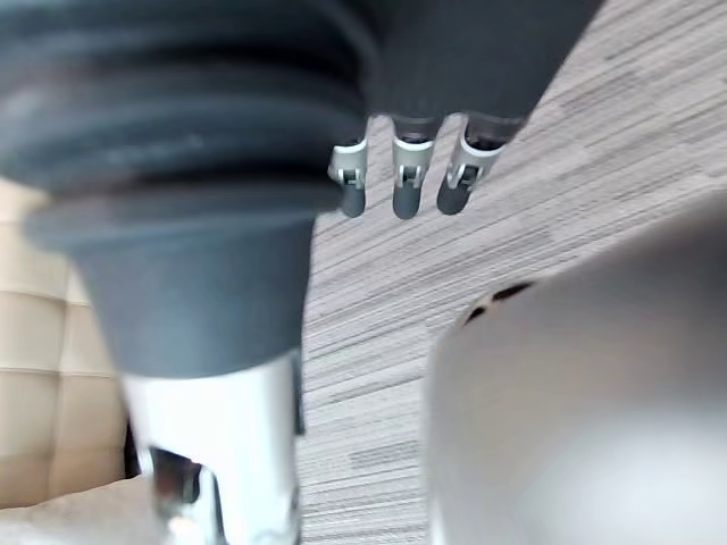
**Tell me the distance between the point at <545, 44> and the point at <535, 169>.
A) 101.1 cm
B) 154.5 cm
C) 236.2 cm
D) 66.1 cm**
D

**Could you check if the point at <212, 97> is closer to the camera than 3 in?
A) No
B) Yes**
B

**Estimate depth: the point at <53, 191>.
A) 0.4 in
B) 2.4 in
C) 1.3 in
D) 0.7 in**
B

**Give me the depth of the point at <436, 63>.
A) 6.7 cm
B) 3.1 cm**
A

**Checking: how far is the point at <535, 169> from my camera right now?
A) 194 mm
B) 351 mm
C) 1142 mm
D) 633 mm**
D

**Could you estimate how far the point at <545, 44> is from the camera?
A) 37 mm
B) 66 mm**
B

